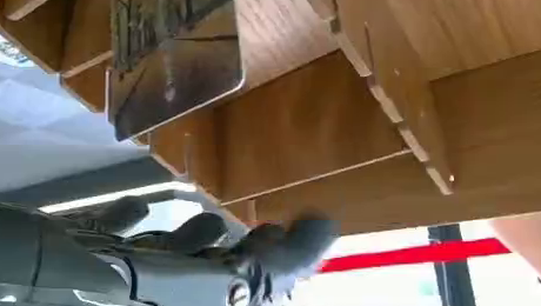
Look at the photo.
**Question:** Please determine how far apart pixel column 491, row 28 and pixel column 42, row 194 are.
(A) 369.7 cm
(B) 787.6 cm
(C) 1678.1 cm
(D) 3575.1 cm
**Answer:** (A)

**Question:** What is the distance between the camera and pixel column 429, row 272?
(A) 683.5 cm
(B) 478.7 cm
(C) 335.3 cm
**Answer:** (C)

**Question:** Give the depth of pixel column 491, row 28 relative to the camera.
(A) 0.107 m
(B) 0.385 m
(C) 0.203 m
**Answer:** (C)

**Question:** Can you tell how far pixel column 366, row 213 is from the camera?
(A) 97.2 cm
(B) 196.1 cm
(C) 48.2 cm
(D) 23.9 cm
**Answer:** (D)

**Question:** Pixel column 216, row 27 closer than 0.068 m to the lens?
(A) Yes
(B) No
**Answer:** (B)

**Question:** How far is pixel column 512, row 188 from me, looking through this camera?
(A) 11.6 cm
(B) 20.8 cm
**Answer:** (B)

